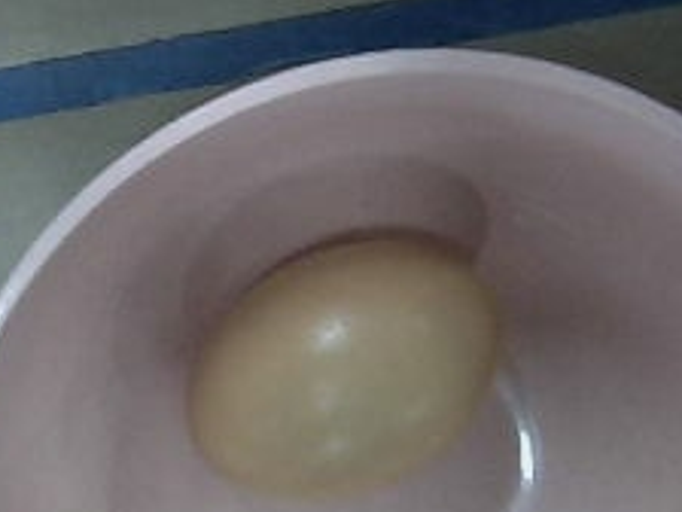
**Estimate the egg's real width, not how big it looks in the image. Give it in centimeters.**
Approximately 5.9 cm.

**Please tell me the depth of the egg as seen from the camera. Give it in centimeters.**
Maybe 24.4 cm.

